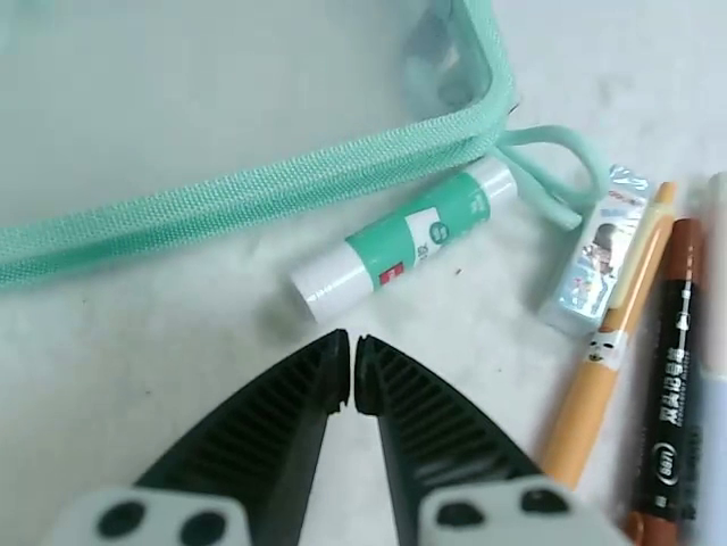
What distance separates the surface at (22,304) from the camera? Approximately 16.5 centimetres
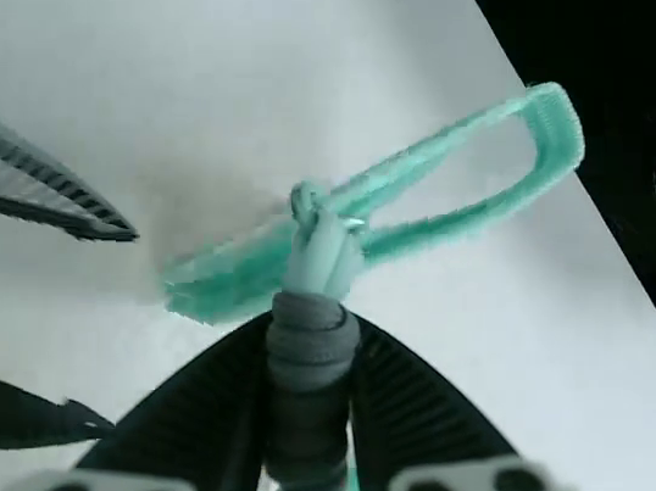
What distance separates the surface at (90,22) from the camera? Approximately 35.2 centimetres
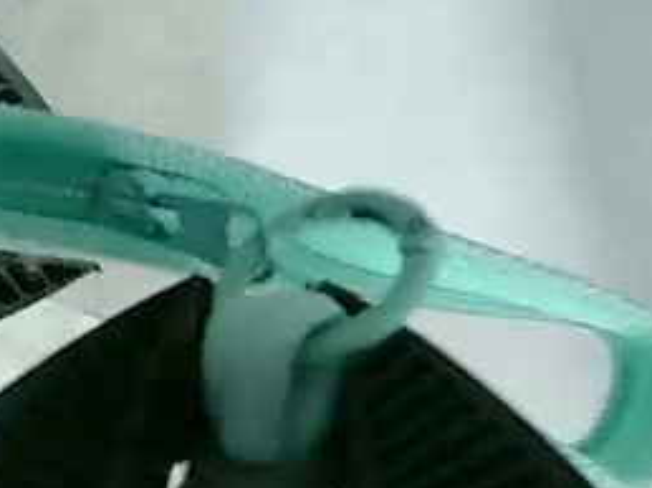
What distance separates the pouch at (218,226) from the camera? Approximately 13.9 centimetres
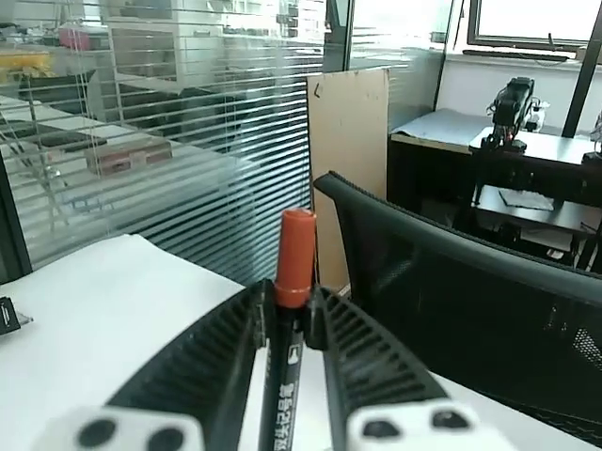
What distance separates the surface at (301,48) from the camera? Approximately 107.2 centimetres
